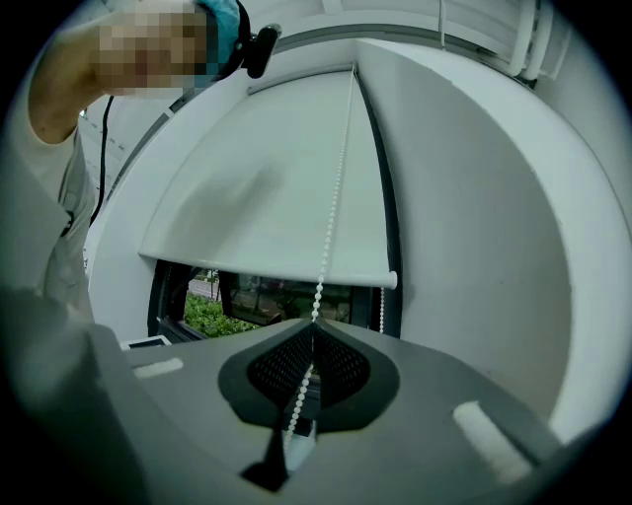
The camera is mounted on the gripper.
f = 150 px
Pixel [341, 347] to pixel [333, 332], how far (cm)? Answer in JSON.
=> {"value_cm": 1.1}
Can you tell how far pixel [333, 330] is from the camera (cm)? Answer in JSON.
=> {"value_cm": 8.8}
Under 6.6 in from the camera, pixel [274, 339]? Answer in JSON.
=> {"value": true}
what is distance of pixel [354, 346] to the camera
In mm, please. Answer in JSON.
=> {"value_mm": 67}
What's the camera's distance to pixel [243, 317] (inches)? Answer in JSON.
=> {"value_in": 24.6}
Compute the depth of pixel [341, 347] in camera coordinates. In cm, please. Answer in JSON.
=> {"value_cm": 7.5}
